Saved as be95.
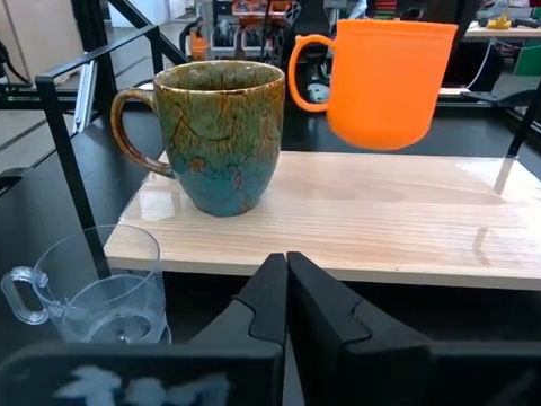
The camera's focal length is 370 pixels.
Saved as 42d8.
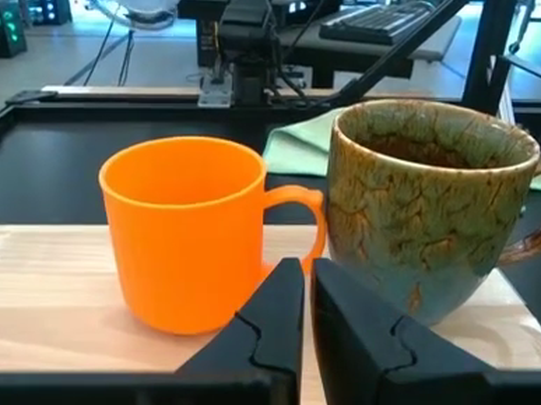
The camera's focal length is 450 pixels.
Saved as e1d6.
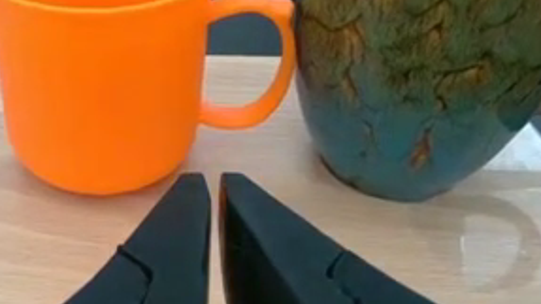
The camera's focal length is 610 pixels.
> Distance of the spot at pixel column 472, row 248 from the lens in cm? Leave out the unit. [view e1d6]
23.9
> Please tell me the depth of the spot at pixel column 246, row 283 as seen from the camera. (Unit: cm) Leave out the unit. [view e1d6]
8.7
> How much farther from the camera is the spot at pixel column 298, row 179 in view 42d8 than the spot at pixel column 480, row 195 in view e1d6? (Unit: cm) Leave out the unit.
22.0
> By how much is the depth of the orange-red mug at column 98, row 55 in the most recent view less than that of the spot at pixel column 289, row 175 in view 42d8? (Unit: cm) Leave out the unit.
29.7
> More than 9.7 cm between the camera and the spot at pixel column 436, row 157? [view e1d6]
Yes.
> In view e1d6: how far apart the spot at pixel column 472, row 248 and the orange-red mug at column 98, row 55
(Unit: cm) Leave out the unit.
15.0
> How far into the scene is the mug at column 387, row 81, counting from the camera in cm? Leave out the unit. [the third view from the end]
27.6
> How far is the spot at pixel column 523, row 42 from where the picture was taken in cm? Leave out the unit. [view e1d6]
19.7
